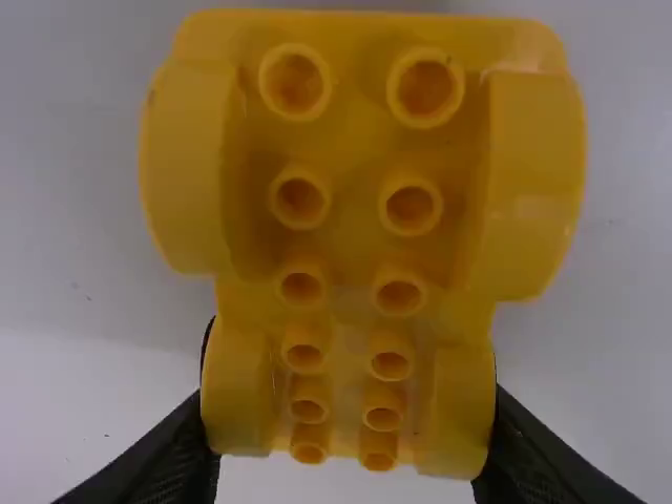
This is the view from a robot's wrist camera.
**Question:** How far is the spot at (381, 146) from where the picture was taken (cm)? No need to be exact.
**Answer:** 6 cm

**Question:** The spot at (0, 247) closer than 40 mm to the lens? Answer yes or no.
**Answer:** no

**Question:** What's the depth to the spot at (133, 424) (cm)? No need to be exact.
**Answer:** 14 cm

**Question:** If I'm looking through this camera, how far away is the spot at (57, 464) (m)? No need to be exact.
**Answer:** 0.15 m

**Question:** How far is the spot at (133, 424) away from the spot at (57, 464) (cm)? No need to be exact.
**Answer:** 5 cm

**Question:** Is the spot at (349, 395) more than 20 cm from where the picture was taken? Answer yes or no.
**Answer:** no

